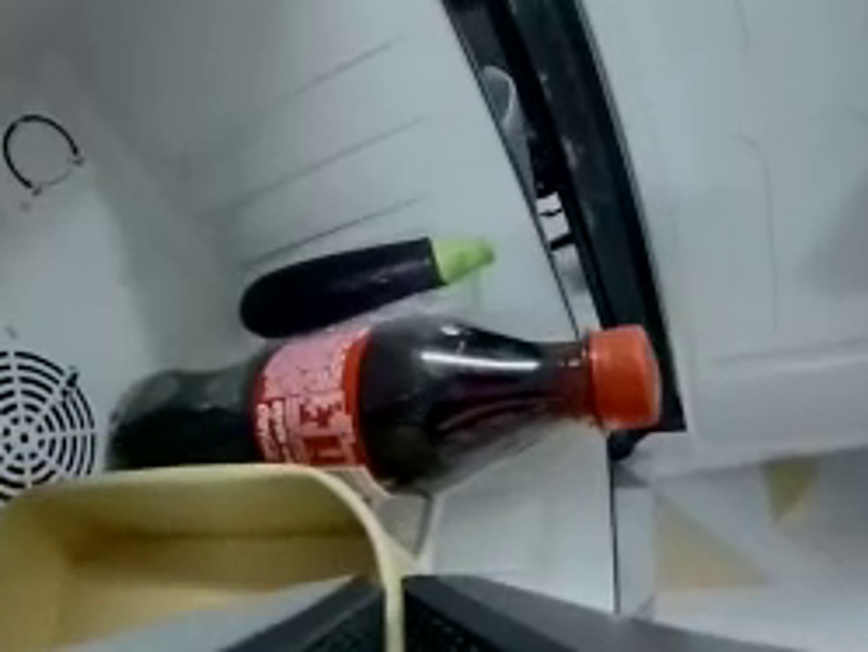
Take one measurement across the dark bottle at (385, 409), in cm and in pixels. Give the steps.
Actual size ≈ 5.1 cm
Endpoints: (385, 322), (385, 482)
Apparent size = 482 - 322 = 160 px
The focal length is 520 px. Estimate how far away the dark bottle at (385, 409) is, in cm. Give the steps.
Depth = focal length · actual size / apparent size = 520 · 5.1 / 160 = 16.6 cm
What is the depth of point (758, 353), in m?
0.301
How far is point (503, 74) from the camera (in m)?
0.237
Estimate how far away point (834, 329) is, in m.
0.271
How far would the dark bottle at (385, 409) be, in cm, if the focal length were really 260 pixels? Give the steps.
Depth = focal length · actual size / apparent size = 260 · 5.1 / 160 = 8.3 cm
